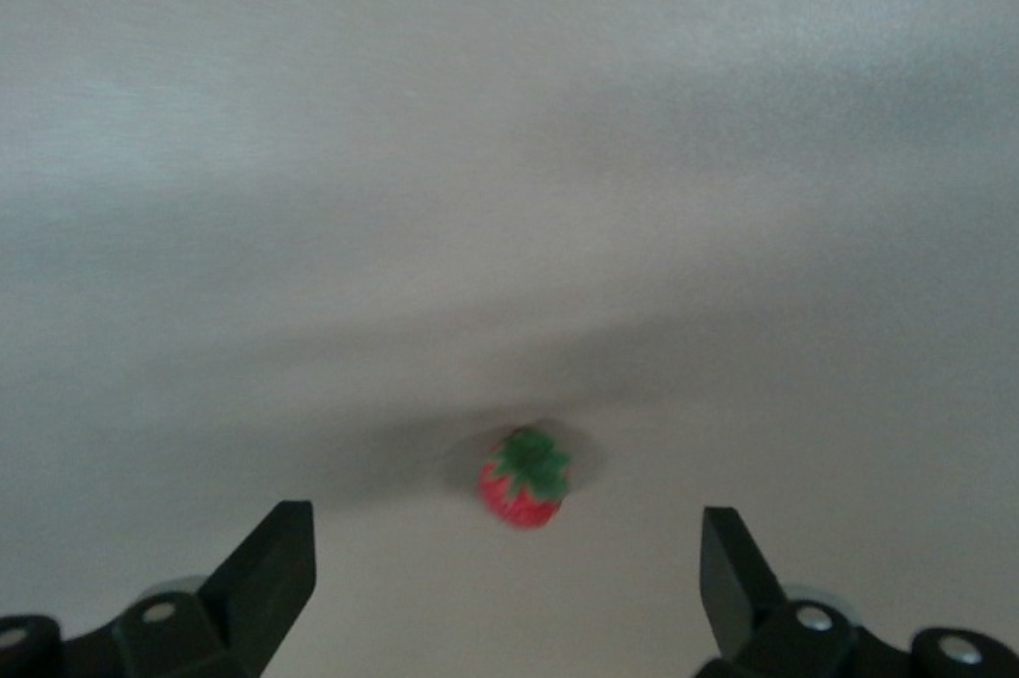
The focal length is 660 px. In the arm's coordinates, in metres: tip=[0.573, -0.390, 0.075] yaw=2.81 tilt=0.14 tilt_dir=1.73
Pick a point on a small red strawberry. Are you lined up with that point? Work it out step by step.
Small red strawberry: at (523, 474)
Where the gripper would land: (506, 419)
Gap right in the image ≈ 0.005 m
Gap up in the image ≈ -0.011 m
Image right, in the arm's axes = (cos(yaw), sin(yaw)) = (cos(2.81), sin(2.81)) = (-0.946, 0.326)
Image up, in the arm's axes = (-sin(yaw), cos(yaw)) = (-0.326, -0.946)
Move = gap right × image right + gap up × image up = 0.005 × (-0.946, 0.326) + (-0.011) × (-0.326, -0.946) = (-0.001, 0.012) m
Goal = tip + move = (0.573, -0.390) + (-0.001, 0.012) = (0.572, -0.378) m
Length of the move = √((-0.001)² + 0.012²) = 0.012 m
Lined up (within 0.02 m)? 0.012 < 0.02, so yes
